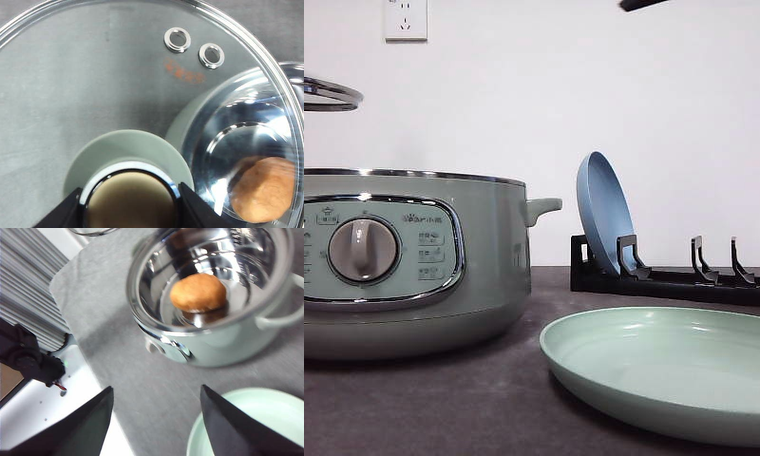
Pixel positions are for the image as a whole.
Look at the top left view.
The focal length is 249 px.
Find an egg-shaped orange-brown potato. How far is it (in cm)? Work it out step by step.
Pixel: (264, 189)
Opposite edges: (262, 159), (262, 222)
Apparent size = 222 - 159 = 63 px
True size ≈ 7.4 cm
Depth = focal length * true size / apparent size = 249 * 7.4 / 63 = 29.2 cm
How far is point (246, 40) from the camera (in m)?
0.16
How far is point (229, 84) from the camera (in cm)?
26.0
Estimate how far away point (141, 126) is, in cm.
39.9
